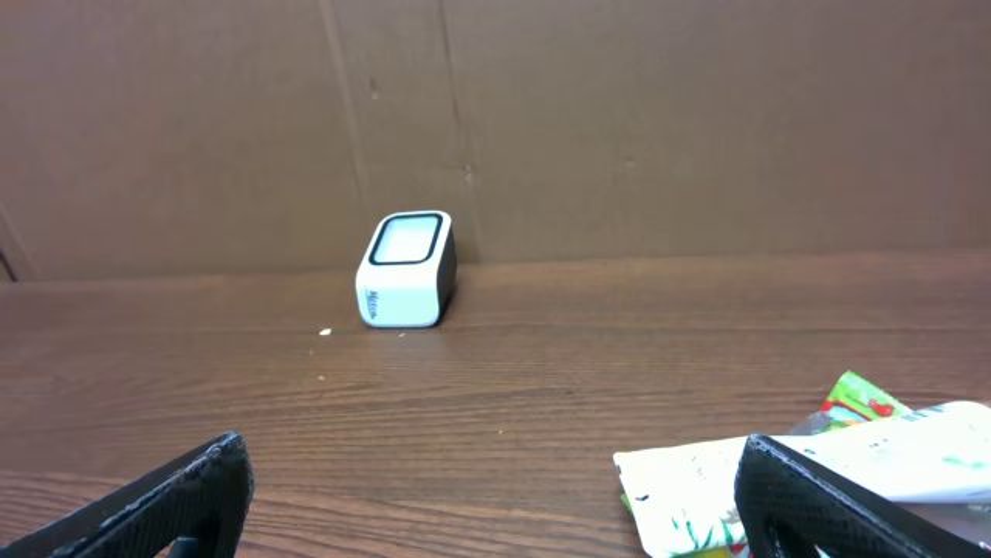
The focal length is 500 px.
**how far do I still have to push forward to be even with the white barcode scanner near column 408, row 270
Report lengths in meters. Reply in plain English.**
In the gripper's forward direction, the gap from the tips to the white barcode scanner near column 408, row 270 measures 0.399 meters.

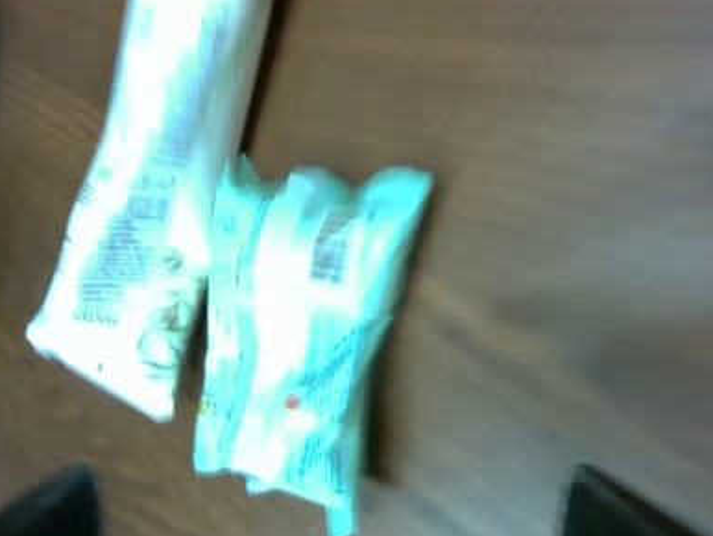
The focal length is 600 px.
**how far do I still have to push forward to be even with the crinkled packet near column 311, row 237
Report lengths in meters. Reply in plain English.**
In the gripper's forward direction, the gap from the tips to the crinkled packet near column 311, row 237 measures 0.113 meters.

